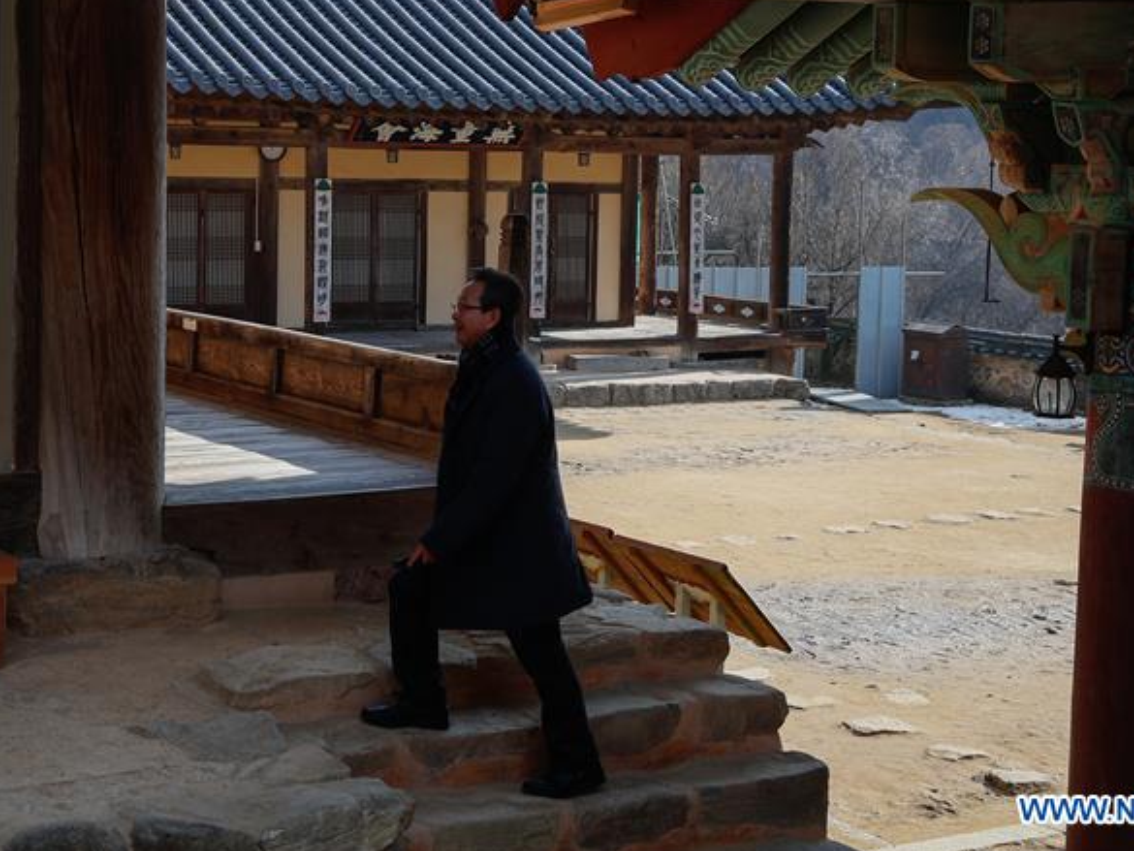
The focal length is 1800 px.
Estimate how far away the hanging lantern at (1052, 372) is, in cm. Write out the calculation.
Edges: (1055, 337), (1055, 419)
Actual span ≈ 30.8 cm
Apparent span = 419 − 337 = 82 px
Distance from the camera = focal length × actual span / apparent span = 1800 × 30.8 / 82 = 676.1 cm
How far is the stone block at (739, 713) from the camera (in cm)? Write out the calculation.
Edges: (696, 707), (789, 708)
Actual span ≈ 33.6 cm
Apparent span = √((789 − 696)² + (708 − 707)²) = 93 px
Distance from the camera = focal length × actual span / apparent span = 1800 × 33.6 / 93 = 650.3 cm
